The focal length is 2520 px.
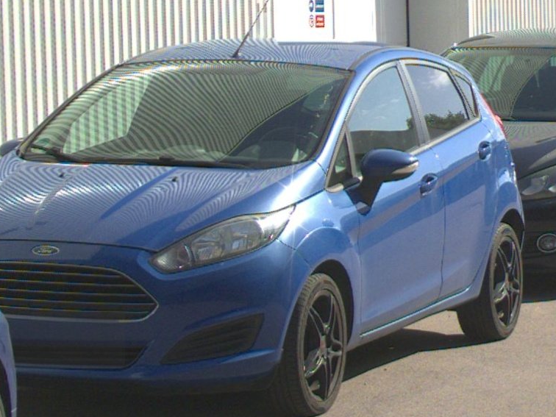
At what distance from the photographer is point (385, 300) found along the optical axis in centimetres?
1046

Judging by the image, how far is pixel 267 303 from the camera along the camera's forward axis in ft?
31.6

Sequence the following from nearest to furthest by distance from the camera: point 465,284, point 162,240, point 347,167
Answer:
point 162,240
point 347,167
point 465,284

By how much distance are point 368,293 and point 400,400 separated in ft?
2.01

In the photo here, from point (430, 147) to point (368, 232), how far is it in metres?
1.21

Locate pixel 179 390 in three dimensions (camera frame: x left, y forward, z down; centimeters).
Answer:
(37, 948, 67)

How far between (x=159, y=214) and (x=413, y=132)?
6.65 ft

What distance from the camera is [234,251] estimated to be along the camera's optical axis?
964 centimetres

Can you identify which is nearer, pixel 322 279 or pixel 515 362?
pixel 322 279

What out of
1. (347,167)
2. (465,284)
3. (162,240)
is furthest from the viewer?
(465,284)

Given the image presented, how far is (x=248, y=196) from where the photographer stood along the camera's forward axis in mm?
9957

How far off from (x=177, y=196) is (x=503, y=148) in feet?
8.44

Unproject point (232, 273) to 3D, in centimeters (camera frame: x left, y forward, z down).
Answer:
(17, 956, 25)

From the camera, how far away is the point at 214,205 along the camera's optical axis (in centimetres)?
986

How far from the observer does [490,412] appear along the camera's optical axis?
33.7 ft

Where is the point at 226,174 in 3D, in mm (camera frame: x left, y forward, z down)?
(211, 10260, -135)

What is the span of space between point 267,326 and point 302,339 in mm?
175

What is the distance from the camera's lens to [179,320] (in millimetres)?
9418

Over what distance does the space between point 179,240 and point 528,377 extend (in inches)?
90.6

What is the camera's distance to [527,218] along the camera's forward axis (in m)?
12.4

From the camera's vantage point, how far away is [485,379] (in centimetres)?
1125

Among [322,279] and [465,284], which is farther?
[465,284]
